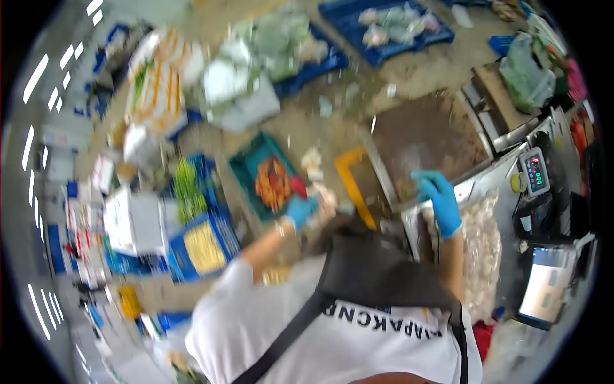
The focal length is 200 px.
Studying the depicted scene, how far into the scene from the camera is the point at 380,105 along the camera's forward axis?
1.415 meters

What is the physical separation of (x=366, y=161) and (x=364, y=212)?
385 mm

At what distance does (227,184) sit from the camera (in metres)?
1.792

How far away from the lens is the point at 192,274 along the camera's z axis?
143.3cm

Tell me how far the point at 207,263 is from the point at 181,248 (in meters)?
0.287

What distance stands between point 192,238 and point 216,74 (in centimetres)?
139.0

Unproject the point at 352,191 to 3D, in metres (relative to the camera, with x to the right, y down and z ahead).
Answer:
(0.368, 0.007, 1.432)

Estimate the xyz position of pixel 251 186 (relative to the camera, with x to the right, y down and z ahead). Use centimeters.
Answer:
(-43.1, -2.9, 161.0)

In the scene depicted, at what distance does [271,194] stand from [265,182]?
123mm

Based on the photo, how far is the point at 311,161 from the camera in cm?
154.1

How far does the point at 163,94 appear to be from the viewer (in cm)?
152.4

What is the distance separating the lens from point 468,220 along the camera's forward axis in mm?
447

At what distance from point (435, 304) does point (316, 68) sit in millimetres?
1864

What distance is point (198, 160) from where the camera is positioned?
5.404 feet

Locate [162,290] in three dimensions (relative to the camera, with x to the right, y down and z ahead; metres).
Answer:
(-2.015, 1.442, 2.010)

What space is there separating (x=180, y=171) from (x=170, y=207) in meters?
0.375

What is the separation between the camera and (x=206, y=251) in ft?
4.906

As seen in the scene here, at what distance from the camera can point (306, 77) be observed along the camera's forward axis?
157.2cm
